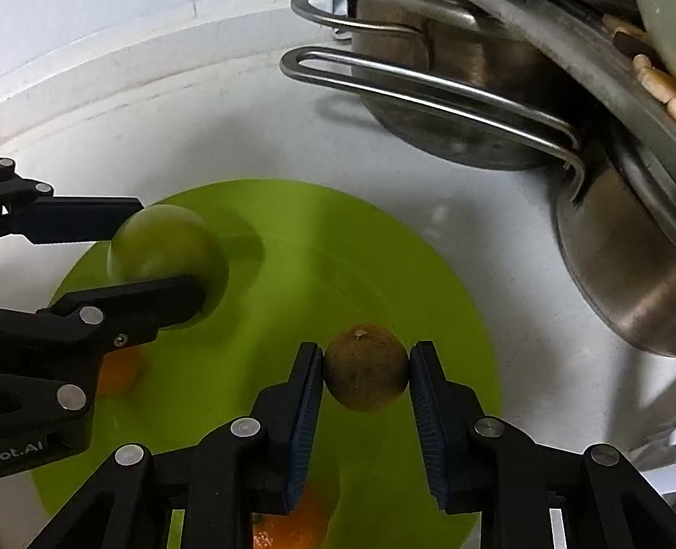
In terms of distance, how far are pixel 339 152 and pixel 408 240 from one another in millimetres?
96

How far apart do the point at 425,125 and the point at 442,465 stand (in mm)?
204

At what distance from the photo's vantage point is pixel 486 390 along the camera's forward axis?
0.148 m

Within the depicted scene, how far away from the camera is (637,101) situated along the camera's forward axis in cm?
8.3

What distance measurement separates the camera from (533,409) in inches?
6.36

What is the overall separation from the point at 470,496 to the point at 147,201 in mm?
237

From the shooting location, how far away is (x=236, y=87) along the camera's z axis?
0.954ft

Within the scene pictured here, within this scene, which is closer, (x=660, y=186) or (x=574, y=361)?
(x=660, y=186)

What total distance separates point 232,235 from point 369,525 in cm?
15.2

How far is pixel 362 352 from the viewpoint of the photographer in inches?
4.49

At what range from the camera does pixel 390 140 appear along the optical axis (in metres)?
0.255

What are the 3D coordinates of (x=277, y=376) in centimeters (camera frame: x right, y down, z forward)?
(-2.7, 4.5, 16.9)

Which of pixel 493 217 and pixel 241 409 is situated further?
pixel 493 217

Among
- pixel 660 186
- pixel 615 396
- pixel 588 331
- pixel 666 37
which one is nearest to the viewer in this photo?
pixel 666 37

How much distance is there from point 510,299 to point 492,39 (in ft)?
0.441

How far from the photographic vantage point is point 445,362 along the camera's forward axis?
15.9 cm

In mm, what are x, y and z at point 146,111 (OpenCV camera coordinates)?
(-162, -132, 280)

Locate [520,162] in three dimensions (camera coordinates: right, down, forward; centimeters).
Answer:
(11.8, -7.2, 22.9)

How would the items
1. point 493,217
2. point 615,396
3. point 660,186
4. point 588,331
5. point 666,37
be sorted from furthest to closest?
point 493,217 → point 588,331 → point 615,396 → point 660,186 → point 666,37

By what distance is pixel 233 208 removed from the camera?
7.98 inches

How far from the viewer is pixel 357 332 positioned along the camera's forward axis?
12.0 cm

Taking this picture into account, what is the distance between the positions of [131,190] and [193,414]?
157mm

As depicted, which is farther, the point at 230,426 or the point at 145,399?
the point at 145,399
